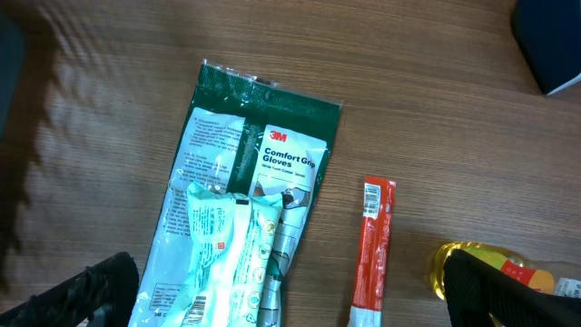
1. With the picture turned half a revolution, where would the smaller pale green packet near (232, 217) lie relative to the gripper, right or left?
Right.
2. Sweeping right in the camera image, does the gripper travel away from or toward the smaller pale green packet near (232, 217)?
Away from.
